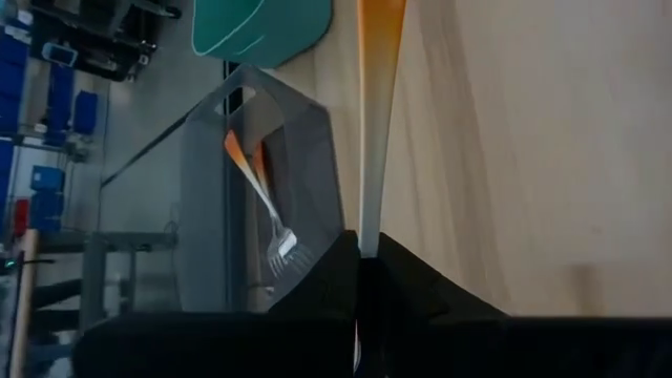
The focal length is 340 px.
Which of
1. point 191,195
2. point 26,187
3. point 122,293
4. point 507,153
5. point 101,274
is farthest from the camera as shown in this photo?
point 26,187

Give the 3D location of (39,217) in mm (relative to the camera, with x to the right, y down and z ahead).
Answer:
(-3605, 310, 4056)

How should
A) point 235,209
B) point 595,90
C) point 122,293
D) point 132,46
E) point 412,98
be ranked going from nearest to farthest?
1. point 595,90
2. point 412,98
3. point 235,209
4. point 122,293
5. point 132,46

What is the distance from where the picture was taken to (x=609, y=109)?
0.565ft

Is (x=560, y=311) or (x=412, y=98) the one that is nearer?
(x=560, y=311)

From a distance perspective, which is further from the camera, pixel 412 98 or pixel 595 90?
pixel 412 98

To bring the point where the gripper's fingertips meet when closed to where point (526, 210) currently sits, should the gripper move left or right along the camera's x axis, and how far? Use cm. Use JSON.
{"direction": "right", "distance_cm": 9.8}

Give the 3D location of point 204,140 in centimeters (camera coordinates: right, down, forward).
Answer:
(-14.2, -5.5, 35.9)

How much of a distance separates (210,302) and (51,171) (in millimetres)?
5394

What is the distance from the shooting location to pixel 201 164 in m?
0.36

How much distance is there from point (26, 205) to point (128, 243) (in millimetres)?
2813

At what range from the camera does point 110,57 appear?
3379 mm

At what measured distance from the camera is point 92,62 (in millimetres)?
3372

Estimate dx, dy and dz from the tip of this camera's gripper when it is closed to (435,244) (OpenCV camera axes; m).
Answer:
(0.055, 0.016, 0.120)

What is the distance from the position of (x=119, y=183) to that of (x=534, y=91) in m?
4.27

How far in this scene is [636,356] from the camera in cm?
3.6

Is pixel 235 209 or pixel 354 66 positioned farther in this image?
pixel 235 209

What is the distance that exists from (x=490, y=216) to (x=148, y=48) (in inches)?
158.18

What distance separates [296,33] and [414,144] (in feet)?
0.54

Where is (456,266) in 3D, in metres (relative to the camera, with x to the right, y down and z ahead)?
(0.076, 0.048, 0.218)

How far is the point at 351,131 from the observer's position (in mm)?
295

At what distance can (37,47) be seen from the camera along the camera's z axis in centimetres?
303.7

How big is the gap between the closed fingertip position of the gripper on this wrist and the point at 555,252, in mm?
129

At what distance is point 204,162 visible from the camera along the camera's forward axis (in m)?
0.36

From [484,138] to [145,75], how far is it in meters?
4.04

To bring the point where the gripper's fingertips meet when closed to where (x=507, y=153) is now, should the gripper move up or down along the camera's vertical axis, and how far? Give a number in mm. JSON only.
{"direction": "up", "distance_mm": 42}

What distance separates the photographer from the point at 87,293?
79.33 inches
